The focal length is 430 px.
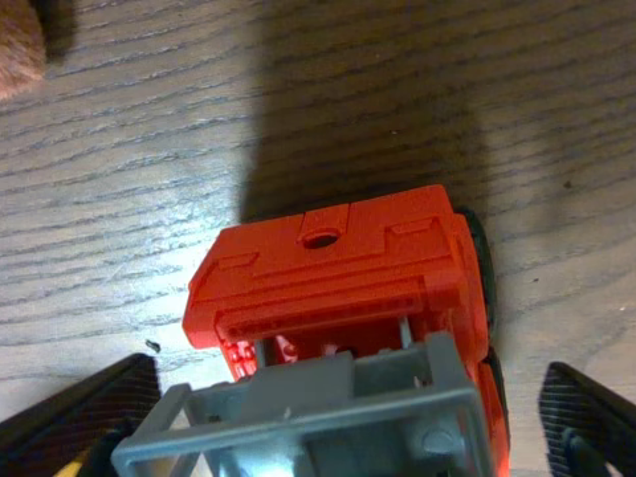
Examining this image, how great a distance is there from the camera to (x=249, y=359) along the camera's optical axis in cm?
8.5

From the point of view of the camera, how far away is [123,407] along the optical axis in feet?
0.285

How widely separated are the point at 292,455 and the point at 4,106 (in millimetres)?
111

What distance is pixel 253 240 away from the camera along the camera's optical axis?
99 mm

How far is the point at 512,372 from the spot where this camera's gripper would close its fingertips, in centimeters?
6.9

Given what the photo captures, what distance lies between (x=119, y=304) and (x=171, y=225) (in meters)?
0.034

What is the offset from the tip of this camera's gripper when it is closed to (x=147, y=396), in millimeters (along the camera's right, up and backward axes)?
(-43, -1, -3)

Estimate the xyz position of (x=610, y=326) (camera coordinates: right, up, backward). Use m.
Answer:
(0.088, -0.026, -0.123)

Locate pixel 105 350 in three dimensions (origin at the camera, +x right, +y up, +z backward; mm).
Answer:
(-69, -37, -144)

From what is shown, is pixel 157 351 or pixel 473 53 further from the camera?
pixel 157 351

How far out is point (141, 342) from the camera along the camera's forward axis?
0.464 ft

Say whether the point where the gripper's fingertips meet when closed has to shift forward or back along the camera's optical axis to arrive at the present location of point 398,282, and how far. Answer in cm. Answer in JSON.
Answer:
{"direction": "back", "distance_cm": 1.9}

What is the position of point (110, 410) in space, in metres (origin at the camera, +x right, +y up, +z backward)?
(-0.039, -0.032, -0.082)

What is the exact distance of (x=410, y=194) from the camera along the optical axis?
0.099 metres

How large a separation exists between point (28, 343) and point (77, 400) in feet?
0.284

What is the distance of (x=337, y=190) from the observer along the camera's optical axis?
0.370ft

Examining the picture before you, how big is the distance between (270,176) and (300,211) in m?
0.012

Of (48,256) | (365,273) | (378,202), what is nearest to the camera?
(365,273)

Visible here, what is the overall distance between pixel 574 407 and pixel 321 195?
74 millimetres

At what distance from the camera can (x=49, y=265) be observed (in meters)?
0.132

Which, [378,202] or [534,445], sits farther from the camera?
[534,445]

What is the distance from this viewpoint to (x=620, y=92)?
0.314 feet

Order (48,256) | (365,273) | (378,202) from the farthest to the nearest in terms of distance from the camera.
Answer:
(48,256), (378,202), (365,273)

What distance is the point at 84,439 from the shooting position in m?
0.075

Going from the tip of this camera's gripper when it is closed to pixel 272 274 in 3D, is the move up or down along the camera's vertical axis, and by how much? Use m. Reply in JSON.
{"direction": "up", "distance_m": 0.027}

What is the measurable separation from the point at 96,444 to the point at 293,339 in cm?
3.9
